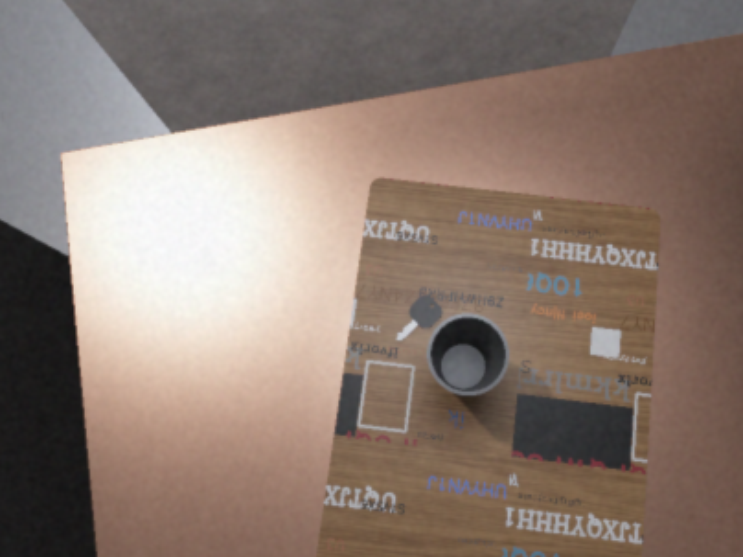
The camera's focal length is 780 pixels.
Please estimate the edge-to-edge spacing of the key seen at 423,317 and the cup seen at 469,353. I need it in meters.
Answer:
0.025
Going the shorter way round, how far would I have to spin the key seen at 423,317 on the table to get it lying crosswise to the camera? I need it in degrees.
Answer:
44
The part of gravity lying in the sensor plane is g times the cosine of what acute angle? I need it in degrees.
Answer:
77
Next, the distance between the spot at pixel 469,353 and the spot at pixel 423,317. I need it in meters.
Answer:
0.056
